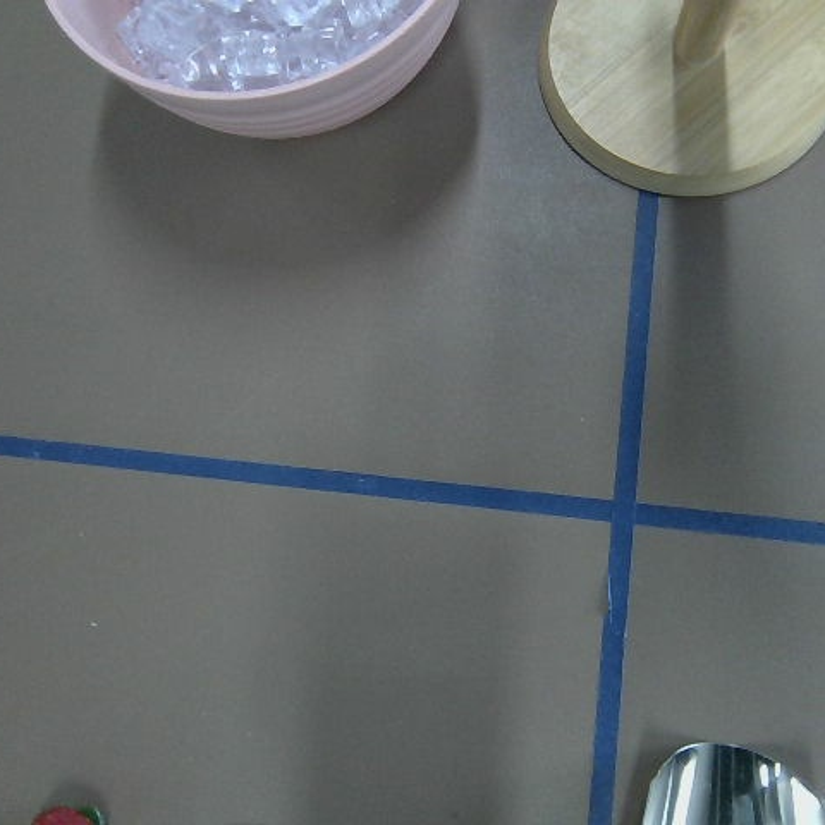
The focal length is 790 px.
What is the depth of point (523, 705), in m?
0.354
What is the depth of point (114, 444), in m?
0.395
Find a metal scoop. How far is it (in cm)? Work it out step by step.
Position in the image: (708, 782)
Edge pixels: (650, 783), (805, 783)
Apparent size = 805 - 650 = 155 px
True size ≈ 6.3 cm
Depth = focal length · true size / apparent size = 790 · 6.3 / 155 = 32.1 cm
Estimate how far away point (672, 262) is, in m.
0.387
